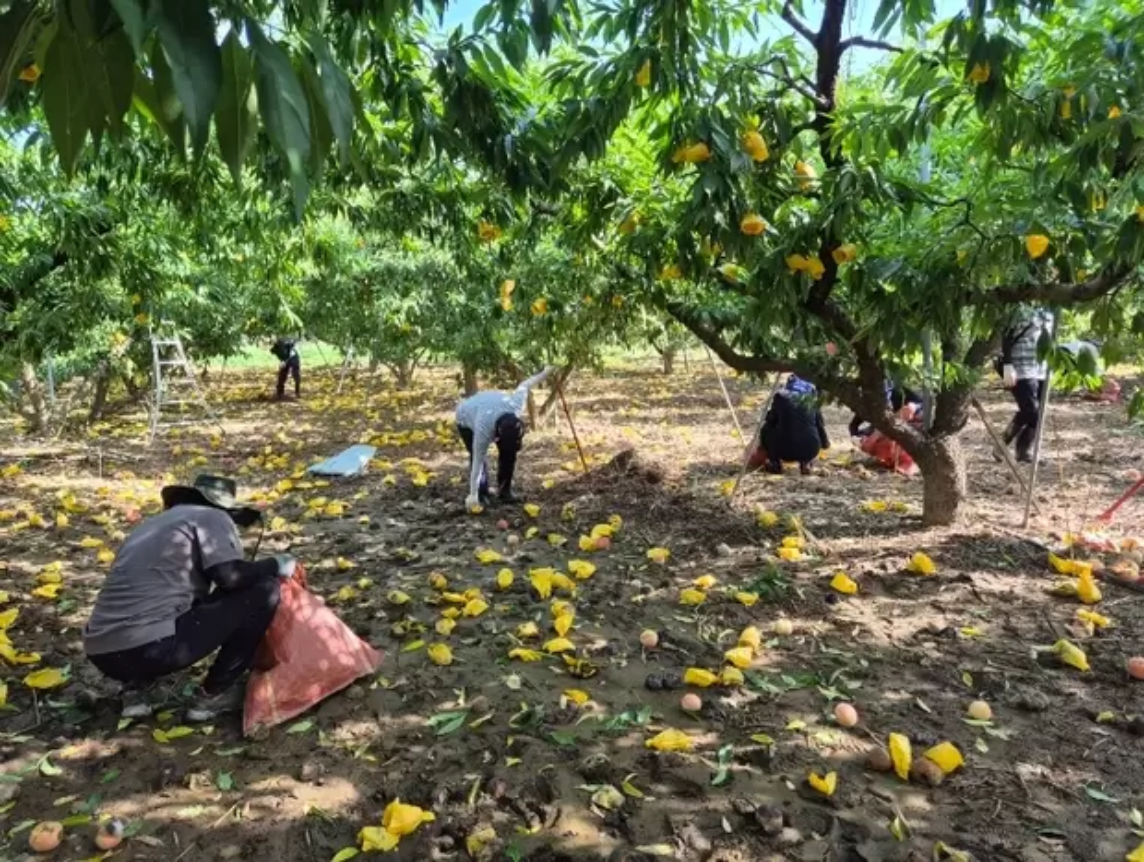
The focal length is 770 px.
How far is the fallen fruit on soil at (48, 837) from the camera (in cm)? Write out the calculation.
Opposite edges: (28, 837), (62, 837)
True span ~ 9.9 cm
Apparent span = 62 - 28 = 34 px
Distance = focal length * true span / apparent span = 770 * 9.9 / 34 = 224.2 cm
